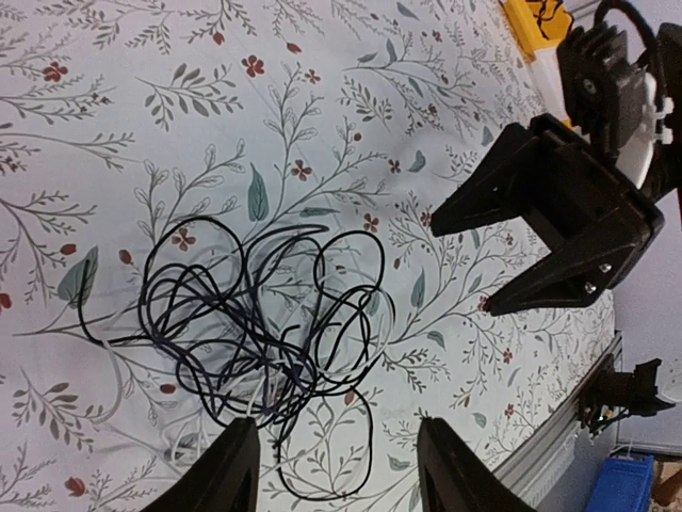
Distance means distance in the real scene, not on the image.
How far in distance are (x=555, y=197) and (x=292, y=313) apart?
175mm

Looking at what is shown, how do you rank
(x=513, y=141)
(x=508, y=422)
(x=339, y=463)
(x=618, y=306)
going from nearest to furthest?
(x=513, y=141), (x=339, y=463), (x=508, y=422), (x=618, y=306)

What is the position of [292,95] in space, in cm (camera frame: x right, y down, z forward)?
(-3.1, -10.6, 23.1)

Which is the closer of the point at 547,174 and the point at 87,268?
the point at 87,268

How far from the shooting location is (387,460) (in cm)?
23.9

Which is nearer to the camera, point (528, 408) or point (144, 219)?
point (144, 219)

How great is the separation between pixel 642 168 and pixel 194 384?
0.928 feet

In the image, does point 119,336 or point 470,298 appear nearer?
point 119,336

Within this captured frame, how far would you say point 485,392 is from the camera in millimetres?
311

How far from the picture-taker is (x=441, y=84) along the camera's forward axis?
32.9cm

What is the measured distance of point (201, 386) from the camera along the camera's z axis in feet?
0.58

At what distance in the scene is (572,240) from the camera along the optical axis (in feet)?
0.48

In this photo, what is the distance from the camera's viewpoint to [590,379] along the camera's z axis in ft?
1.60

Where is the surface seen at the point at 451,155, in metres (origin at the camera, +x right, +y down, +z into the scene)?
(0.106, -0.089, 0.319)

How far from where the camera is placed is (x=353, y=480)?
22.1cm

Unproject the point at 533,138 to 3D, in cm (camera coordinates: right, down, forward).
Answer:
(10.9, -6.3, 17.7)

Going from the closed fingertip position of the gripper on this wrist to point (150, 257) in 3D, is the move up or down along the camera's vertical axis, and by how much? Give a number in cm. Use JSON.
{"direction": "up", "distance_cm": 4.8}

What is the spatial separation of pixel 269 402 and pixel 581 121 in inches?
8.87

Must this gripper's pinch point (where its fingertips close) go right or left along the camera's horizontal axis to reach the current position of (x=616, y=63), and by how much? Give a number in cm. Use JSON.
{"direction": "right", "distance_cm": 10.5}

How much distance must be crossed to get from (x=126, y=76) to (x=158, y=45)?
0.03 m

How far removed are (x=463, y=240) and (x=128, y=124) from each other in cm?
27.5

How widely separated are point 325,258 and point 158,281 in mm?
104

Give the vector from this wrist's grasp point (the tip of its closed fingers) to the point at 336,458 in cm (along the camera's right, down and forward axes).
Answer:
(-0.1, 8.6, 12.3)

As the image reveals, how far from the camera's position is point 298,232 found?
0.22m

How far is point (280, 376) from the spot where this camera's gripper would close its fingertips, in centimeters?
11.7

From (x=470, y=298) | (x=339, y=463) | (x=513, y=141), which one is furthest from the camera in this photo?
(x=470, y=298)

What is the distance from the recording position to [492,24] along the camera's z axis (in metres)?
0.44
